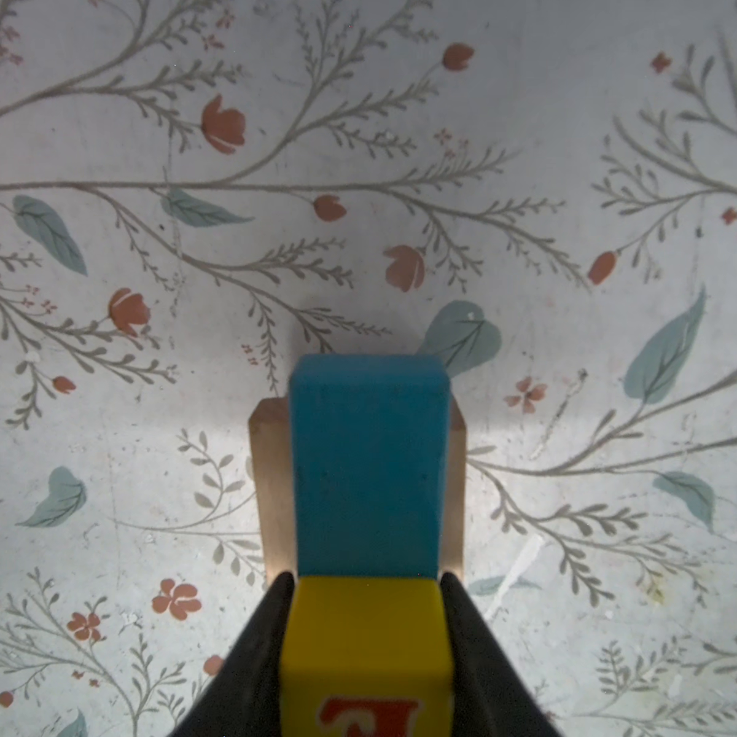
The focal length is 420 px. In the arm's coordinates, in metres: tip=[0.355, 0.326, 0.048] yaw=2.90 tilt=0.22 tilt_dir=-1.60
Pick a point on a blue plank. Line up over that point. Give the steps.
Blue plank: pixel (366, 465)
Where the gripper would land: (362, 598)
Offset right in the picture ≈ 0.001 m
Offset up in the picture ≈ 0.035 m
Picture right, in the arm's axes = (cos(yaw), sin(yaw)) = (cos(2.90), sin(2.90)) = (-0.971, 0.239)
Picture up, in the arm's axes = (-sin(yaw), cos(yaw)) = (-0.239, -0.971)
Move = offset right · picture right + offset up · picture up = 0.001 · (-0.971, 0.239) + 0.035 · (-0.239, -0.971) = (-0.009, -0.034) m
New position = tip + move = (0.355, 0.326) + (-0.009, -0.034) = (0.346, 0.292) m
Distance to move = √((-0.009)² + (-0.034)²) = 0.035 m
Lined up before the move (within 0.02 m)? 0.035 ≥ 0.02, so no
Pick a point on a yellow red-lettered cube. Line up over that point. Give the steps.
Yellow red-lettered cube: pixel (363, 632)
Where the gripper would land: (362, 598)
Offset right in the picture ≈ 0.001 m
Offset up in the picture ≈ 0.012 m (as if seen from straight overhead; perspective puts the point's pixel below the landing spot)
Picture right, in the arm's axes = (cos(yaw), sin(yaw)) = (cos(2.90), sin(2.90)) = (-0.971, 0.239)
Picture up, in the arm's axes = (-sin(yaw), cos(yaw)) = (-0.239, -0.971)
Move = offset right · picture right + offset up · picture up = 0.001 · (-0.971, 0.239) + 0.012 · (-0.239, -0.971) = (-0.004, -0.011) m
New position = tip + move = (0.355, 0.326) + (-0.004, -0.011) = (0.351, 0.315) m
Distance to move = √((-0.004)² + (-0.011)²) = 0.012 m
Lined up before the move (within 0.02 m)? 0.012 < 0.02, so yes
